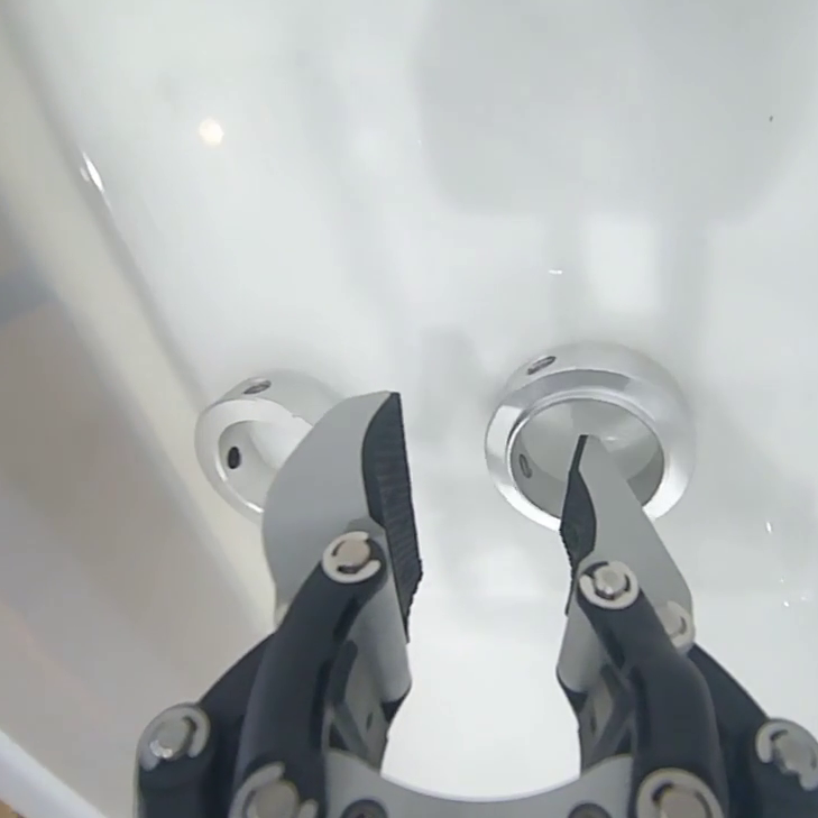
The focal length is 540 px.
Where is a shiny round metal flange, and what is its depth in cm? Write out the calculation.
Pixel: (610, 394)
Opposite edges: (485, 443), (692, 422)
Span in the image = sqrt((692 - 485)^2 + (443 - 422)^2) = 208 px
True span ≈ 4.7 cm
Depth = focal length * true span / span in the image = 540 * 4.7 / 208 = 12.2 cm
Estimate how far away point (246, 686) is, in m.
0.078
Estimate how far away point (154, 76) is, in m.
0.116
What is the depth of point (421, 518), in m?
0.174
